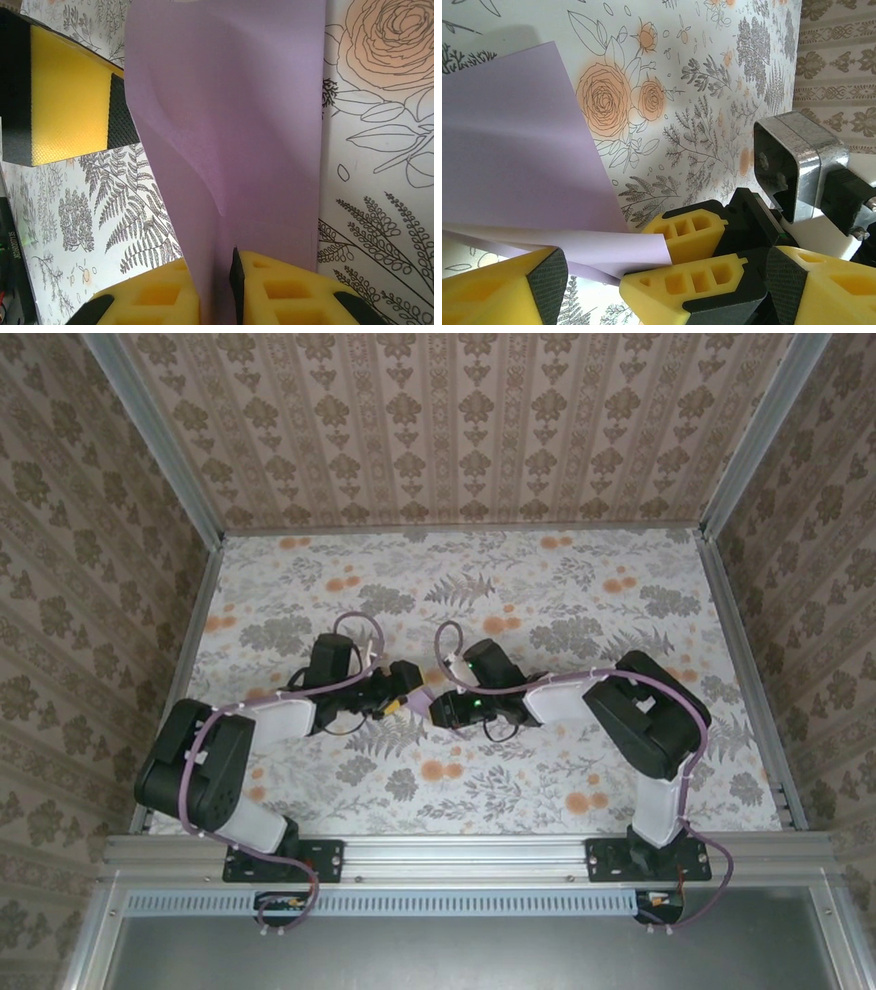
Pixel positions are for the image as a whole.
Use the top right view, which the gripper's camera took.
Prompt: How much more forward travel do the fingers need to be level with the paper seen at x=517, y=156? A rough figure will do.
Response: Roughly 3 centimetres

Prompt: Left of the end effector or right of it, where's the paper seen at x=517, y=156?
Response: Left

